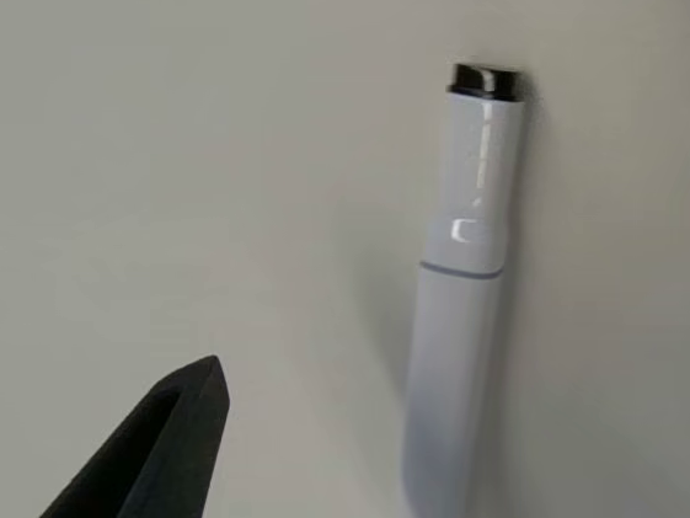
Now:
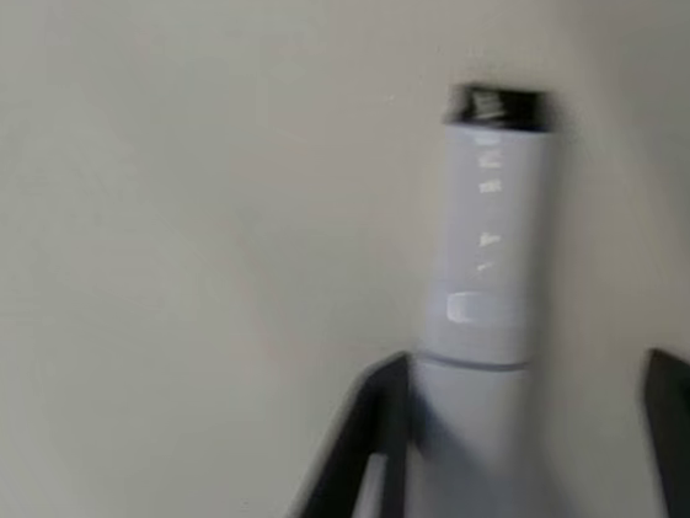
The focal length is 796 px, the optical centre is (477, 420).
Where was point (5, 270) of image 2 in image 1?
[195, 178]
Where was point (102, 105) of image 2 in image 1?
[288, 72]
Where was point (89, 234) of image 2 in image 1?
[260, 161]
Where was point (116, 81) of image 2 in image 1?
[300, 57]
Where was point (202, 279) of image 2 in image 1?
[334, 204]
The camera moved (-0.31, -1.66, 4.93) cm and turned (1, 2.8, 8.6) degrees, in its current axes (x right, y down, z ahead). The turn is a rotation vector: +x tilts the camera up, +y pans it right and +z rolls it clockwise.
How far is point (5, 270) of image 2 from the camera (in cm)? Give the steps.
In image 1: (195, 178)
Lens distortion: small
Corrected for the turn = (195, 178) rotated by (-1, -2.8, -8.6) degrees = (119, 237)
Parallax in x = 119 − 5 = 114 px
Pixels from centre = 119 − 477 = -358 px
Depth = (focal length × move right − pixels from centre × move ahead) / parallax = (796 × (-0.31) − (-358) × 4.93) / 114 = (-246.76 − (-1764.94)) / 114 = 1518.18 / 114 = 13.3 cm
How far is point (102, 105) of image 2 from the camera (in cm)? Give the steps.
In image 1: (288, 72)
Lens distortion: small
Corrected for the turn = (288, 72) rotated by (-1, -2.8, -8.6) degrees = (198, 119)
Parallax in x = 198 − 102 = 96 px
Pixels from centre = 198 − 477 = -279 px
Depth = (focal length × move right − pixels from centre × move ahead) / parallax = (796 × (-0.31) − (-279) × 4.93) / 96 = (-246.76 − (-1375.47)) / 96 = 1128.71 / 96 = 11.8 cm
